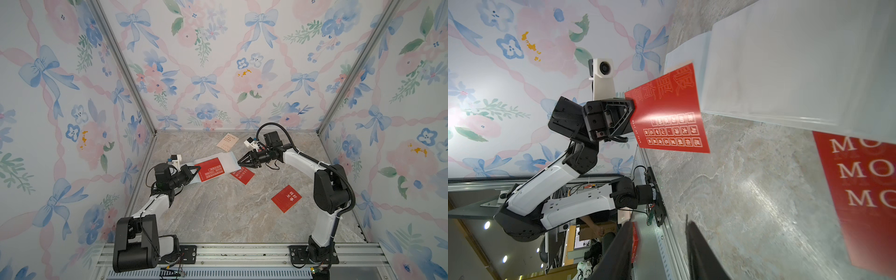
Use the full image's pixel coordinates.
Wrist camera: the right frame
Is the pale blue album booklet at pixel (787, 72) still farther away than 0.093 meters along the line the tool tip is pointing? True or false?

true

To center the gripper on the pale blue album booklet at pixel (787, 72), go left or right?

The pale blue album booklet at pixel (787, 72) lies to the gripper's right.

